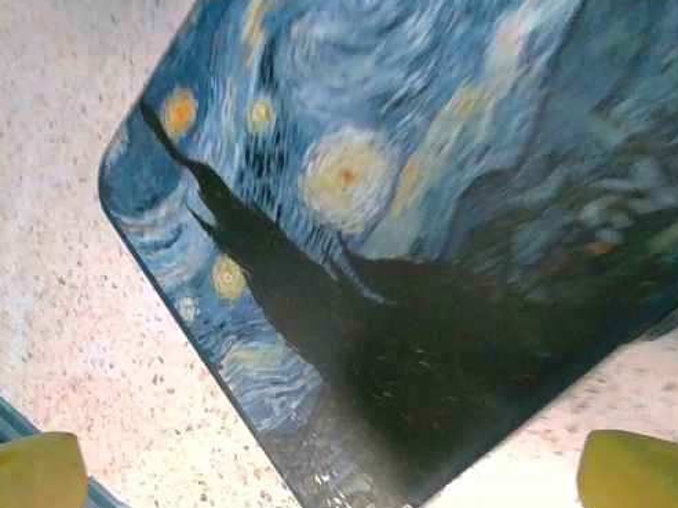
Q1. Along the viewing direction, how far away is point (x=210, y=33)? Answer in centimetres.
A1. 13.8 centimeters.

Q2. point (x=172, y=273) or point (x=15, y=208) nearer to camera
A2. Point (x=172, y=273).

Q3. Let me know the depth of point (x=150, y=175). Answer in centimetres.
A3. 14.8 centimeters.

